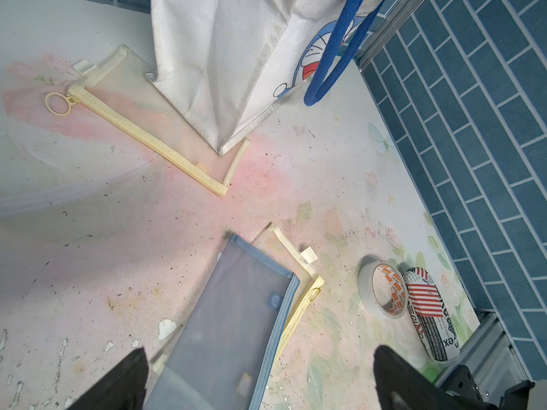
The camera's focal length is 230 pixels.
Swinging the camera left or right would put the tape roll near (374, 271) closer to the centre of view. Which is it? right
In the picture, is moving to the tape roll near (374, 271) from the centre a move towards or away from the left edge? away from
